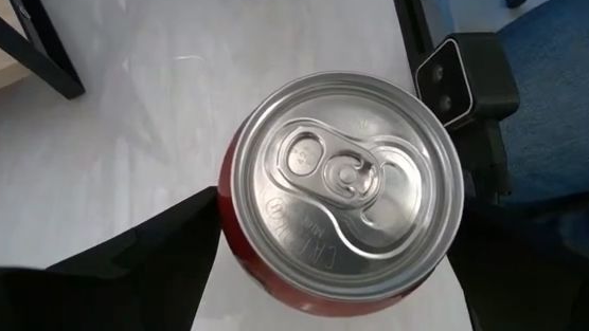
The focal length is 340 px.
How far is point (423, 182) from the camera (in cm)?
8.3
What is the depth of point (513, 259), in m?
0.070
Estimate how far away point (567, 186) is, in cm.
33.5
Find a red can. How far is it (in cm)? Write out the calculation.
Position in the image: (342, 187)
Edge pixels: (255, 278), (426, 108)
Apparent span = √((426 - 255)² + (278 - 108)²) = 241 px
Physical span ≈ 6.0 cm
Distance = focal length · physical span / apparent span = 340 · 6.0 / 241 = 8.5 cm
